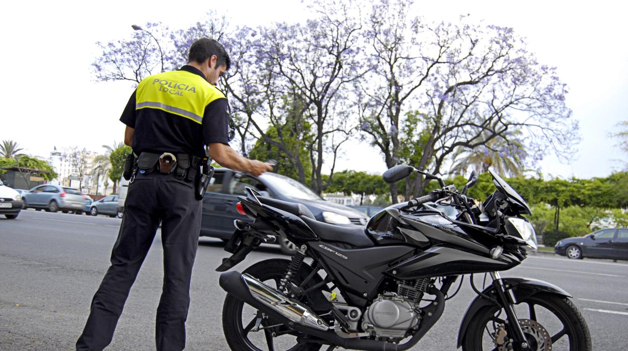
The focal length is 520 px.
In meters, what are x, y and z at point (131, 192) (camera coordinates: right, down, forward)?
(-1.05, 0.10, 2.98)

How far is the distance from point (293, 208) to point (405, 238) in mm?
741

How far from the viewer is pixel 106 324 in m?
2.87

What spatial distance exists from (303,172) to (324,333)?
2297 centimetres

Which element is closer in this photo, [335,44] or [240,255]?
[240,255]

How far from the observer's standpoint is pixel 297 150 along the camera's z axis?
26594 millimetres

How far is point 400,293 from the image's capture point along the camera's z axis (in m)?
3.07

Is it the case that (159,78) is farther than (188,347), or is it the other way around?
(188,347)

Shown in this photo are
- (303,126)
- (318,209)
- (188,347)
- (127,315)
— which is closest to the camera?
(188,347)

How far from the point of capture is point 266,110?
88.4 feet

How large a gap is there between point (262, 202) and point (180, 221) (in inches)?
24.4

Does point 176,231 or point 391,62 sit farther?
point 391,62

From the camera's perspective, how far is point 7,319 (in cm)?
423

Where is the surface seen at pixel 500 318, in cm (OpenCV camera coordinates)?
(111, 85, 309)

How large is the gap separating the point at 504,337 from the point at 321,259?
1157 mm

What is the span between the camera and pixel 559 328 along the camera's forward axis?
10.0 ft

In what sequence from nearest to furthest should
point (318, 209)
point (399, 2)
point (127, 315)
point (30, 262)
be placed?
point (127, 315)
point (30, 262)
point (318, 209)
point (399, 2)

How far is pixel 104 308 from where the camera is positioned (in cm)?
288

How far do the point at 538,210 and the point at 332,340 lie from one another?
96.6 ft

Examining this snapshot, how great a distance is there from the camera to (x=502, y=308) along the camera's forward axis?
3078mm

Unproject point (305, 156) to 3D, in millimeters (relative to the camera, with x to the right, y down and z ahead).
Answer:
(-638, -1404, 37688)

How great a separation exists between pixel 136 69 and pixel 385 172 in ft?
82.3

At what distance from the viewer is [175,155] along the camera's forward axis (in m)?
3.01
